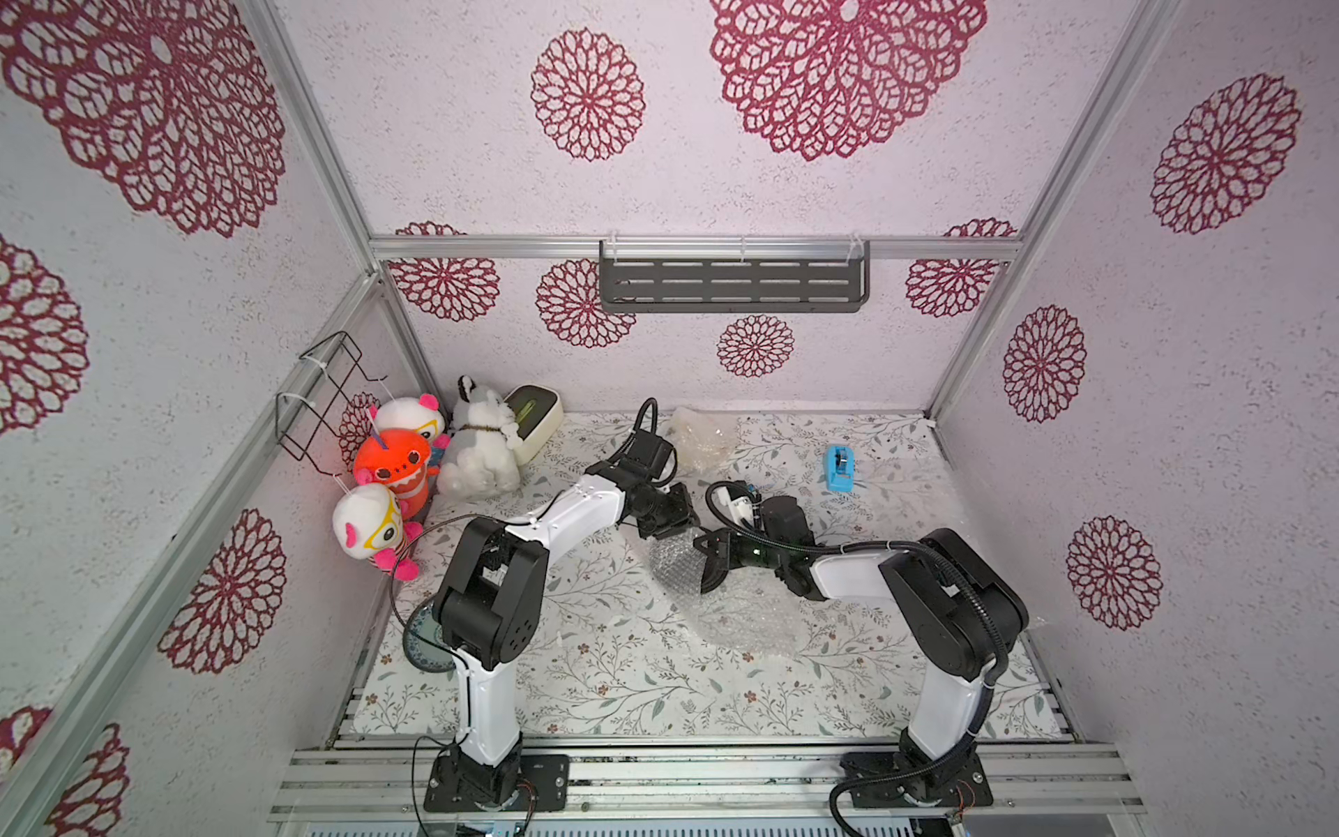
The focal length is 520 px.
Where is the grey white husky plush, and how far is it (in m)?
(481, 460), 1.003 m
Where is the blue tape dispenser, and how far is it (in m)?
(841, 462), 1.102 m
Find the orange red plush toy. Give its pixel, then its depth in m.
(395, 460), 0.907 m
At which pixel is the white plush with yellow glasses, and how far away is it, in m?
(368, 521), 0.820 m
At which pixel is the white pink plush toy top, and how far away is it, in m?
(422, 413), 0.960 m
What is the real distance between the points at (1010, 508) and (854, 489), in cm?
29.7
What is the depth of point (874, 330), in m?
1.122
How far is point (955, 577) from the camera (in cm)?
57.8
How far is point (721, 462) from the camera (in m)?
1.134
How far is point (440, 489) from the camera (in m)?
1.017
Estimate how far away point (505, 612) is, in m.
0.507
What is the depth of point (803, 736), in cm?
80.4
